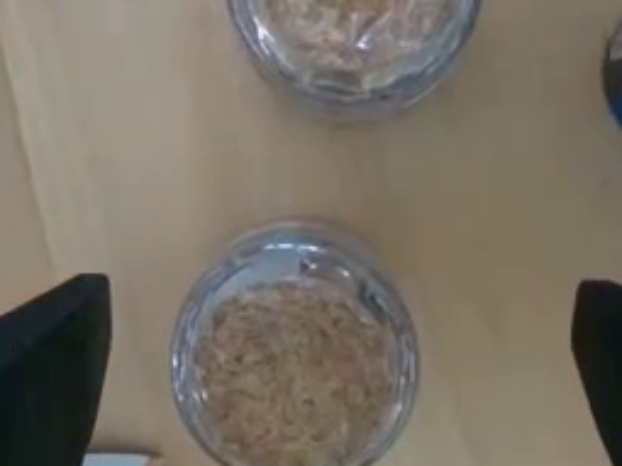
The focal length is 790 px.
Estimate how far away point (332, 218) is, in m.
0.173
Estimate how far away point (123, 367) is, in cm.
17.7
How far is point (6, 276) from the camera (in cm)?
17.9
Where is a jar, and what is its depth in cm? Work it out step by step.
Location: (293, 340)
Endpoints: (189, 429), (394, 292)
Apparent span = √((394 - 189)² + (429 - 292)²) = 247 px
True span ≈ 3.7 cm
Distance from the camera = focal length × true span / apparent span = 790 × 3.7 / 247 = 11.8 cm
